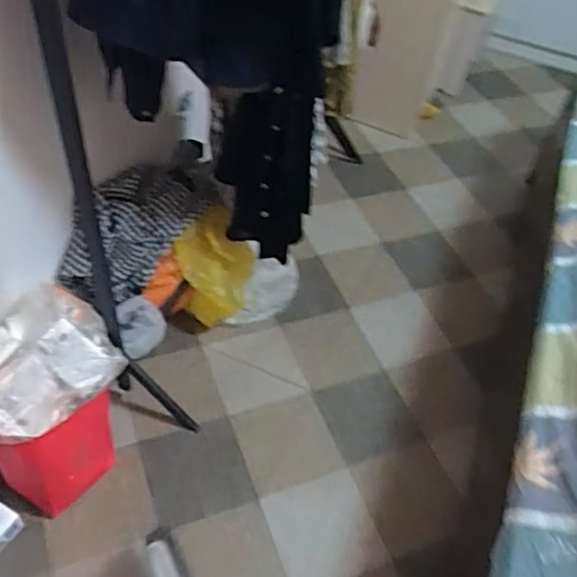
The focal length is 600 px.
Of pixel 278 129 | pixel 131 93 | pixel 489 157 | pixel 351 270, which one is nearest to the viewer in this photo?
pixel 131 93

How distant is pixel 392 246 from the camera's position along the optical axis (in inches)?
70.10

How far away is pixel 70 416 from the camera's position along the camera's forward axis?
114.9 centimetres

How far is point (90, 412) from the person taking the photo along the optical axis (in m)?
1.24

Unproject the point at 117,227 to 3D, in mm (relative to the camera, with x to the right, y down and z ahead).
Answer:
(-375, -135, 1315)

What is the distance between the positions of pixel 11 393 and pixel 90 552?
371mm

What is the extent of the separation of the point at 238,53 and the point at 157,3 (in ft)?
0.58

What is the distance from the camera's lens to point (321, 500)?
130.3cm

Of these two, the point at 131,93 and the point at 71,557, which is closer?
the point at 131,93

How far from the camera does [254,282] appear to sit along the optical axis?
5.428 feet

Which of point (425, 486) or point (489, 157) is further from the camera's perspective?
point (489, 157)

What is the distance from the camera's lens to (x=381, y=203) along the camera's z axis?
192.5 centimetres

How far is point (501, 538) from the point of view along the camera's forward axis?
83.8 centimetres

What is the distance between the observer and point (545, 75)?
2.42m

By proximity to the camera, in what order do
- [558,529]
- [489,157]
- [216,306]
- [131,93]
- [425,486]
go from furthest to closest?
[489,157], [216,306], [425,486], [131,93], [558,529]

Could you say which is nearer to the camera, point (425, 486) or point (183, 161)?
point (425, 486)

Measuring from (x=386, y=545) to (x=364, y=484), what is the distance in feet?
0.45

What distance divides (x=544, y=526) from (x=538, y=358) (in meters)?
0.30

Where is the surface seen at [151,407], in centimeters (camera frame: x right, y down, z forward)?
(-32.1, 27.9, 140.0)

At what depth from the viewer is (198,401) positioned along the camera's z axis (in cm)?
143.2

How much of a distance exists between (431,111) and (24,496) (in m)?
1.80

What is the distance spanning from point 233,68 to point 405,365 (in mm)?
884

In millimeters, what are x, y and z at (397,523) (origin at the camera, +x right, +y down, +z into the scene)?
(229, 494, 1258)
